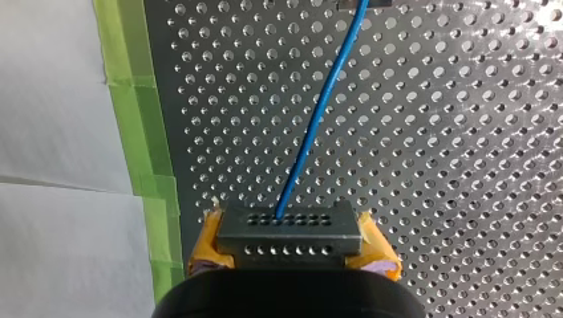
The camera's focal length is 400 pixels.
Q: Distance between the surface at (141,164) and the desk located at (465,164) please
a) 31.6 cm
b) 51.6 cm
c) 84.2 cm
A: a)
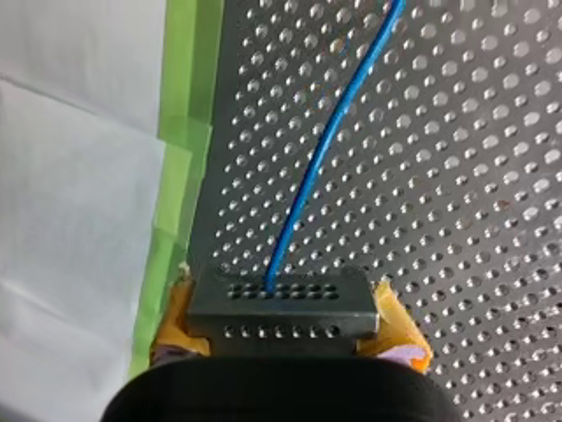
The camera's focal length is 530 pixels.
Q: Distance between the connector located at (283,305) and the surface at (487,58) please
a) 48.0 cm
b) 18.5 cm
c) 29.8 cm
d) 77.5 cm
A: c)
